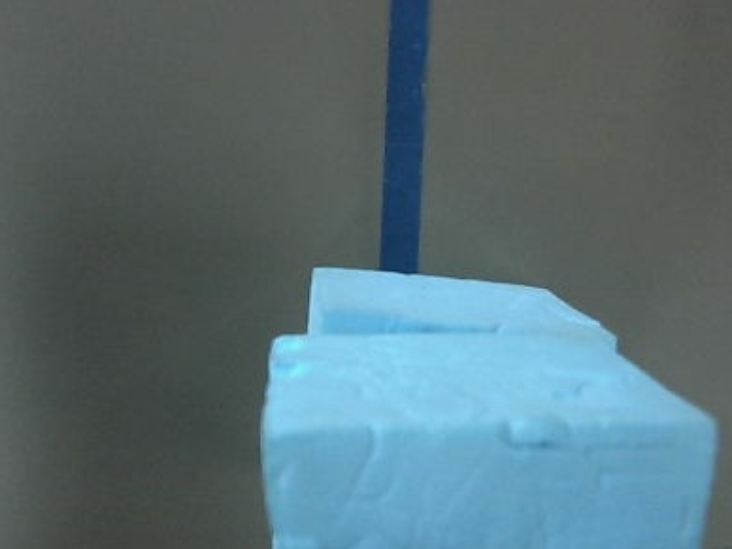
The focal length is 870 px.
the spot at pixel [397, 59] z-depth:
8.6 inches
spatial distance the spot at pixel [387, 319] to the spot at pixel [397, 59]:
2.9 inches
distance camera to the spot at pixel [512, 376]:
5.5 inches
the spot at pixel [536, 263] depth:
8.9 inches
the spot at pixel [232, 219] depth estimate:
8.8 inches
